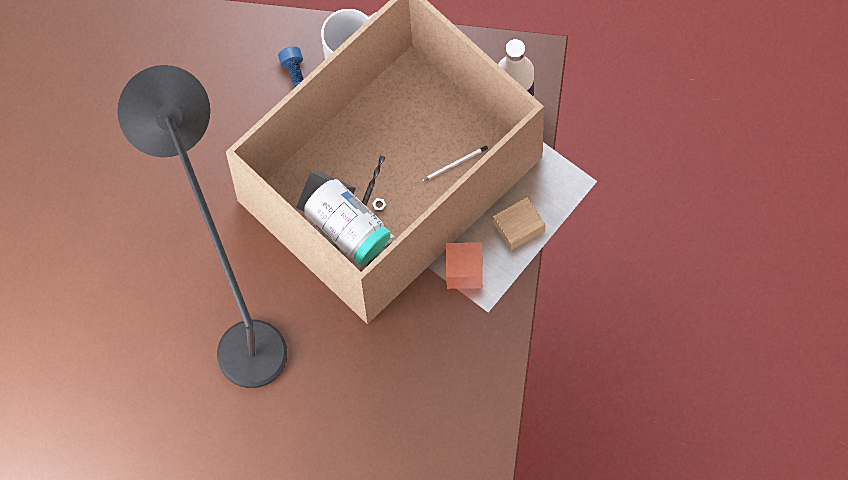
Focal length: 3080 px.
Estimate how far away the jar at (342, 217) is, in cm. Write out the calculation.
True size ≈ 13.4 cm
Opposite edges: (315, 191), (378, 251)
Apparent size = √((378 - 315)² + (251 - 191)²) = 87 px
Depth = focal length · true size / apparent size = 3080 · 13.4 / 87 = 474.4 cm
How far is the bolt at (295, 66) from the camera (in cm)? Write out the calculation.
True size ≈ 5.9 cm
Opposite edges: (286, 48), (302, 80)
Apparent size = √((302 - 286)² + (80 - 48)²) = 36 px
Depth = focal length · true size / apparent size = 3080 · 5.9 / 36 = 504.8 cm
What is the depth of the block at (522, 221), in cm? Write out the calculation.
True size ≈ 6.8 cm
Opposite edges: (501, 234), (537, 213)
Apparent size = √((537 - 501)² + (234 - 213)²) = 42 px
Depth = focal length · true size / apparent size = 3080 · 6.8 / 42 = 498.7 cm
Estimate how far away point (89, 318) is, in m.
4.929
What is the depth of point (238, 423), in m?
4.863
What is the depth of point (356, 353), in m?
4.897
